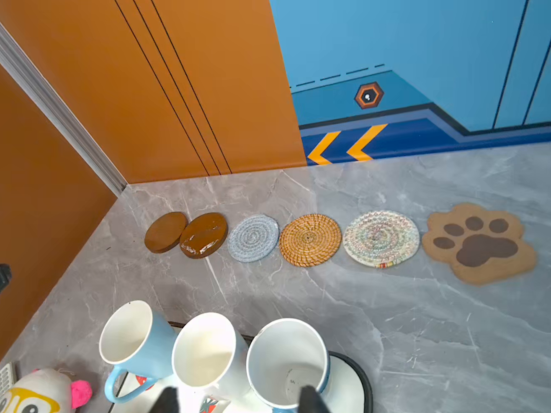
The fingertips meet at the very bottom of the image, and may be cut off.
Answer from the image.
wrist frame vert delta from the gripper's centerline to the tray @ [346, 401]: down by 9in
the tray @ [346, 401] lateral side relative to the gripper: right
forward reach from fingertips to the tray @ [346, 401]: 6in
